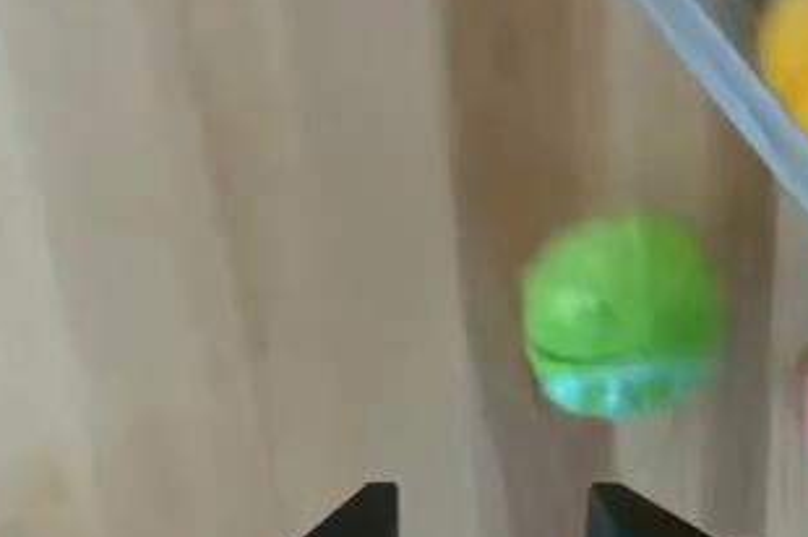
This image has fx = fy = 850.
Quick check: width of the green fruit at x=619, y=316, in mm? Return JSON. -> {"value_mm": 49}
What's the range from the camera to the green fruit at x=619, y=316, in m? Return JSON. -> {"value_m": 0.204}
